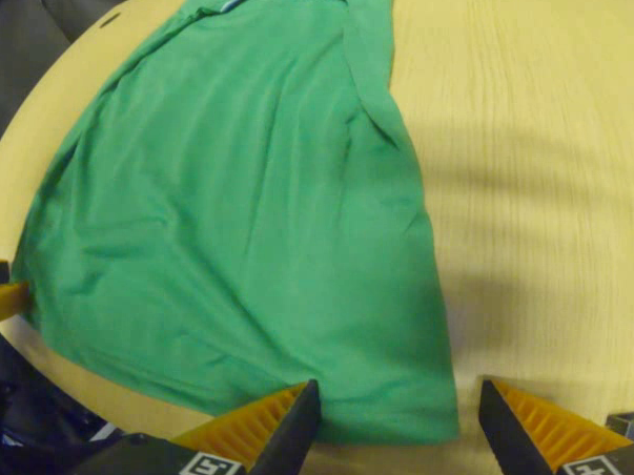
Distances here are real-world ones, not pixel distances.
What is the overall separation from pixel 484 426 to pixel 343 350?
0.237 feet

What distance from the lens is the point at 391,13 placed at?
0.209 m

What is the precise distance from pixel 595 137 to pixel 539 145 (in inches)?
1.61

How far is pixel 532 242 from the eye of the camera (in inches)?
5.07

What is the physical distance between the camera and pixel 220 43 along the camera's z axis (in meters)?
0.239

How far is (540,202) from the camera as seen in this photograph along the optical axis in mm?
133

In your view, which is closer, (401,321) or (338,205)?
(401,321)

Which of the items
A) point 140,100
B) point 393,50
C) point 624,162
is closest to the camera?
point 624,162

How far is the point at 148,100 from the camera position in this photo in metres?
0.228

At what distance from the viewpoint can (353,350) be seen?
0.435 ft

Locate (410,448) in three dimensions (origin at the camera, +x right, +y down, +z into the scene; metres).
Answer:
(0.034, 0.105, 0.117)

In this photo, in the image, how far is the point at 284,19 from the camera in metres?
0.233

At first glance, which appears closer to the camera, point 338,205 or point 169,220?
point 338,205

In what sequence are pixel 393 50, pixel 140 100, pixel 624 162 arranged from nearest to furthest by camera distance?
pixel 624 162
pixel 393 50
pixel 140 100

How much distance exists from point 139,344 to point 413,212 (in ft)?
0.541

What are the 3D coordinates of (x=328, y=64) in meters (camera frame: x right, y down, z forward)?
(0.001, -0.127, 0.194)

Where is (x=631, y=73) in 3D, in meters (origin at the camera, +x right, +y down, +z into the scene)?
(0.222, -0.150, 0.139)

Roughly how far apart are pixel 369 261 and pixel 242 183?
82 mm

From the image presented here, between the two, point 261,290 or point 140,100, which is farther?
point 140,100

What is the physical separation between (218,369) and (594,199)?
0.686 ft

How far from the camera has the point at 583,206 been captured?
0.126 m

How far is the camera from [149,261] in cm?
17.3

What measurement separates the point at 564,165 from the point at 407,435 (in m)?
0.167
